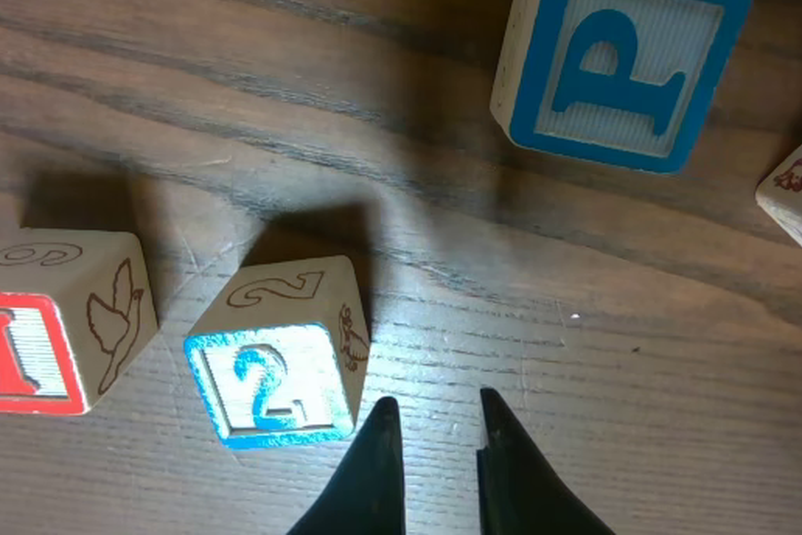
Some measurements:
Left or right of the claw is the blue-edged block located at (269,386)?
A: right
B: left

B

